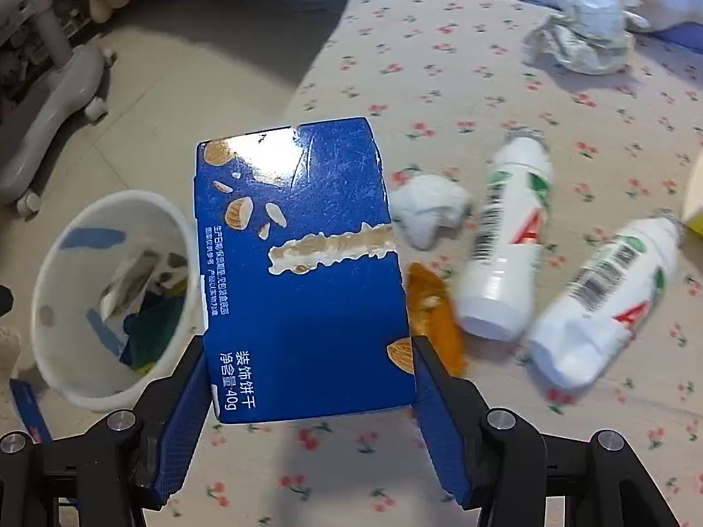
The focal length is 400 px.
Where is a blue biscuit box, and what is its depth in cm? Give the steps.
Location: (303, 297)
Edges: (202, 283), (397, 260)
Size in the image = √((397 - 202)² + (283 - 260)²) = 196 px
Physical size ≈ 5.5 cm
Depth = focal length · physical size / size in the image = 400 · 5.5 / 196 = 11.2 cm
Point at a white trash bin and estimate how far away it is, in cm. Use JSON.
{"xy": [77, 363], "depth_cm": 30.5}
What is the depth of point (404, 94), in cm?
26.3
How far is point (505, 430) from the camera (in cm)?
6.9
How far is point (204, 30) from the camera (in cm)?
97.8
